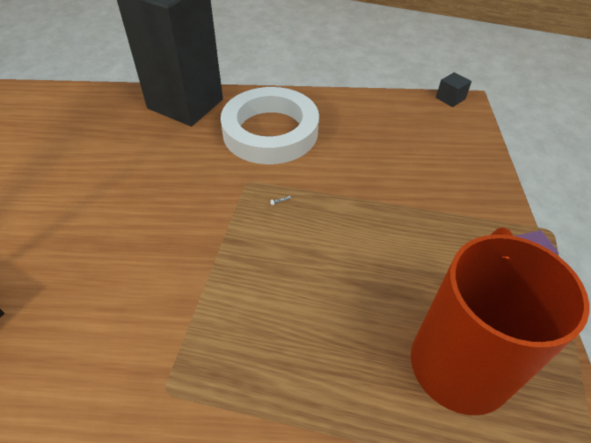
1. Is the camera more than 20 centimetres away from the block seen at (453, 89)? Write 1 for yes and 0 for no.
1
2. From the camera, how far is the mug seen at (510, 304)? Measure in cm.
33.9
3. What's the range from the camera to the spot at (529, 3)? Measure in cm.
240.1
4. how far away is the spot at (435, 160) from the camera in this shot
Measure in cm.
51.4
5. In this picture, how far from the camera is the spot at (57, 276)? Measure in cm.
40.8
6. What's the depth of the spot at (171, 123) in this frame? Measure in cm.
55.1
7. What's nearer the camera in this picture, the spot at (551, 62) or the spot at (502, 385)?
spot at (502, 385)
